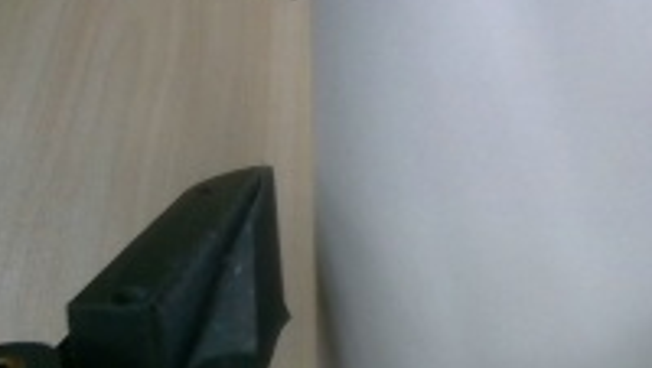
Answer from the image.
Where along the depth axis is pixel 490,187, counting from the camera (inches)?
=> Roughly 2.6 in.
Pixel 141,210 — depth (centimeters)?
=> Roughly 21.3 cm.
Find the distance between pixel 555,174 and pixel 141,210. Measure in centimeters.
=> Roughly 16.5 cm.
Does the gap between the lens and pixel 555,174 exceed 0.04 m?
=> Yes.
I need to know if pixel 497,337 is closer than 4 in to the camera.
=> Yes.
